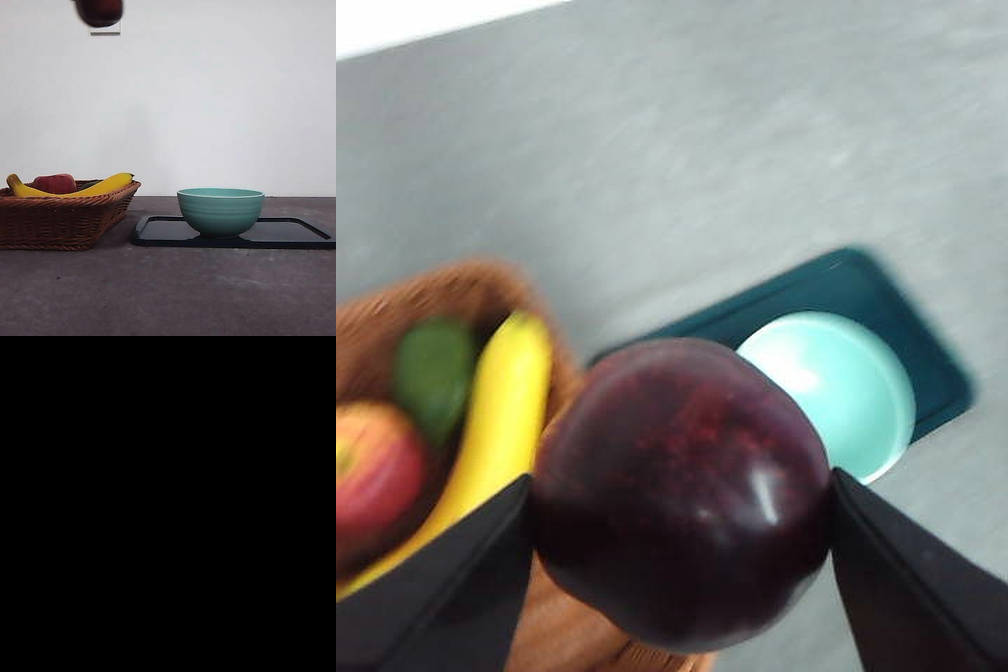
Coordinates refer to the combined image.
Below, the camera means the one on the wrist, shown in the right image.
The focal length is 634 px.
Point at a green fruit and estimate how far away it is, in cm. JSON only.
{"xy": [437, 376], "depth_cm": 38.4}
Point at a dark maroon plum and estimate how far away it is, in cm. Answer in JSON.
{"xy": [681, 496], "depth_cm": 10.2}
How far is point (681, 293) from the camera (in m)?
0.505
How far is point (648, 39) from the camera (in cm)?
62.5
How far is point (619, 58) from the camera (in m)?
0.609
